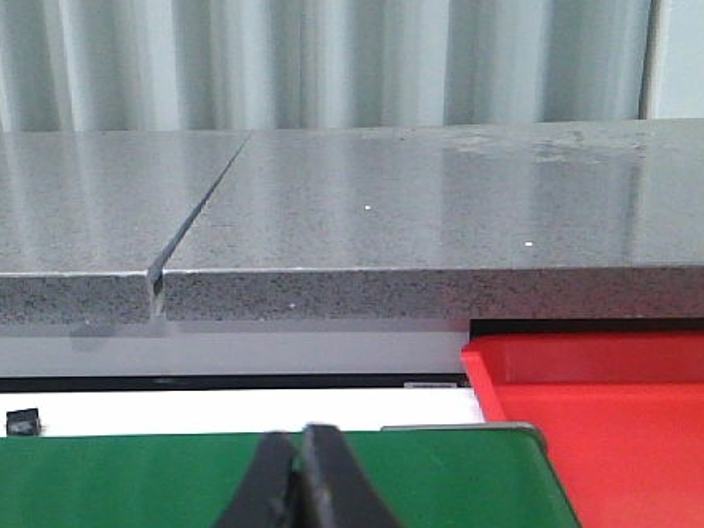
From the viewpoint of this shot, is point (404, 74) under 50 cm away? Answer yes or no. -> no
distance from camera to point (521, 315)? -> approximately 54.3 cm
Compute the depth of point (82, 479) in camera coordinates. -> approximately 34.5 cm
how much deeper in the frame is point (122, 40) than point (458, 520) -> approximately 77.3 cm
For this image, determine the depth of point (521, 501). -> approximately 33.4 cm
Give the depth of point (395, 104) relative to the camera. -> approximately 110.9 cm
